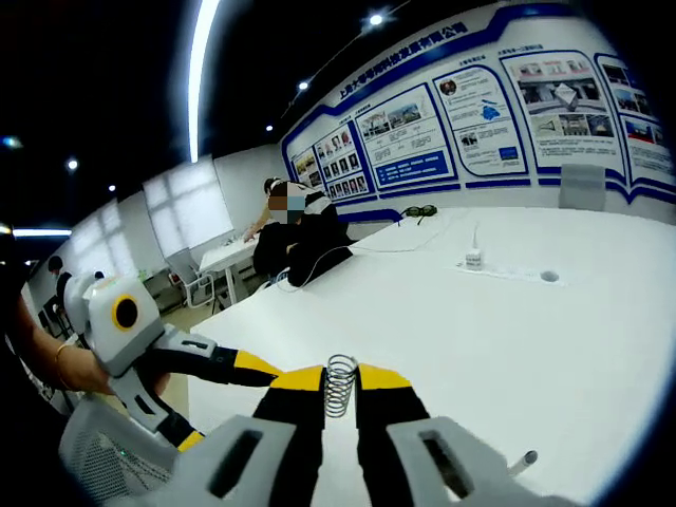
pixel (156, 202) camera range (feet): 11
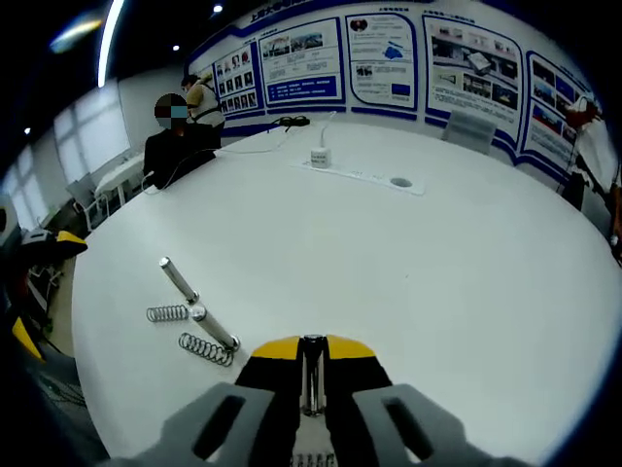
pixel (434, 128) camera range (feet): 5
